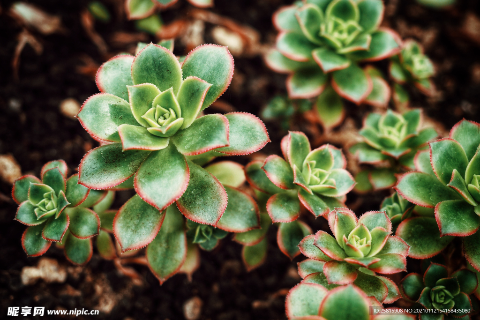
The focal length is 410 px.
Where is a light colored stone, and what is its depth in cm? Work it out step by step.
Location: (44, 272)
Edge pixels: (20, 275), (65, 269)
Apparent size = sqrt((65 - 20)^2 + (275 - 269)^2) = 45 px
Physical size: about 2.3 cm
Distance = focal length * physical size / apparent size = 410 * 2.3 / 45 = 21.0 cm
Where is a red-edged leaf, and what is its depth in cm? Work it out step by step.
Location: (168, 246)
Edge pixels: (160, 283), (176, 207)
Apparent size = sqrt((176 - 160)^2 + (283 - 207)^2) = 78 px
Physical size: about 3.5 cm
Distance = focal length * physical size / apparent size = 410 * 3.5 / 78 = 18.4 cm
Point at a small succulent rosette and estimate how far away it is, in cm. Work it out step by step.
Location: (299, 185)
Edge pixels: (279, 247), (324, 145)
Apparent size = sqrt((324 - 279)^2 + (247 - 145)^2) = 111 px
Physical size: about 5.0 cm
Distance = focal length * physical size / apparent size = 410 * 5.0 / 111 = 18.5 cm
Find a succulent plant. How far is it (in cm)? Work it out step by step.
Location: (168, 147)
Edge pixels: (158, 45), (177, 270)
Apparent size = sqrt((177 - 158)^2 + (270 - 45)^2) = 226 px
Physical size: about 9.2 cm
Distance = focal length * physical size / apparent size = 410 * 9.2 / 226 = 16.7 cm
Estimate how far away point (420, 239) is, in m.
0.176
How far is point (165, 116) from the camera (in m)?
0.171
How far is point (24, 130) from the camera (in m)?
0.240
